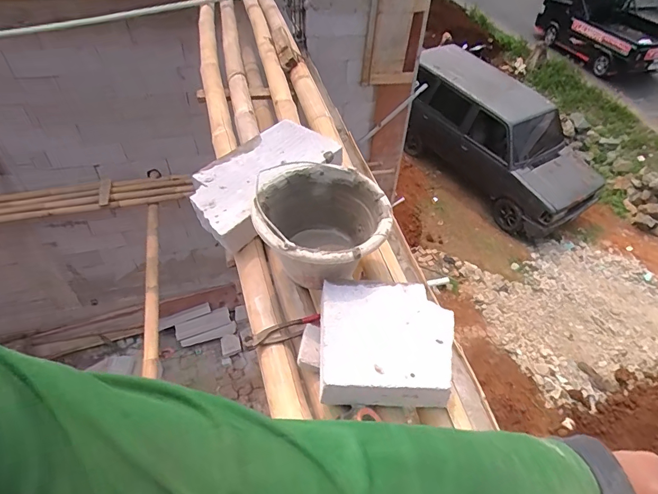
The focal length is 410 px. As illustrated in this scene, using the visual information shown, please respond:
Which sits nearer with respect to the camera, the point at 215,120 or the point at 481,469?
the point at 481,469

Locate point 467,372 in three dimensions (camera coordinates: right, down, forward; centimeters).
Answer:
(47.1, 42.4, 139.3)

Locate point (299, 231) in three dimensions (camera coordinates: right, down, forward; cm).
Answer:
(-6.4, -3.4, 90.2)

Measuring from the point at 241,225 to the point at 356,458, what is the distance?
68.8 centimetres

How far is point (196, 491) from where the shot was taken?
18.8 cm

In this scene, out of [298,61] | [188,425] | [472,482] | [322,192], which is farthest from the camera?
[298,61]

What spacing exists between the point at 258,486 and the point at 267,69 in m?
1.527

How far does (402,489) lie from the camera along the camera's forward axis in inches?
9.30

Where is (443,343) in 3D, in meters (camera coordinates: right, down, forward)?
(0.187, 0.158, 0.671)

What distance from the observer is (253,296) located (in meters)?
0.829

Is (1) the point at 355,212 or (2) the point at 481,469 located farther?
(1) the point at 355,212

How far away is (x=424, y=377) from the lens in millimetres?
628

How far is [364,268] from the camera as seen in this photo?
35.64 inches

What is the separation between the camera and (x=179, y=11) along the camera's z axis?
202.7 centimetres

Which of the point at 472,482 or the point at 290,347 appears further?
the point at 290,347

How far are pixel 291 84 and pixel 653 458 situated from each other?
1.422m

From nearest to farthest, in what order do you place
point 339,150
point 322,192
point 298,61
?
1. point 322,192
2. point 339,150
3. point 298,61

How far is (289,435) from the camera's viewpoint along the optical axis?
0.729 feet

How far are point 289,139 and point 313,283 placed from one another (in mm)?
422

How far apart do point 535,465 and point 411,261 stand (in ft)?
4.839

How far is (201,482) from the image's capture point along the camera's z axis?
0.191 metres

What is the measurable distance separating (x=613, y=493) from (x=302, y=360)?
0.476 m

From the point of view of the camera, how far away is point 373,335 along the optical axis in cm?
67.0
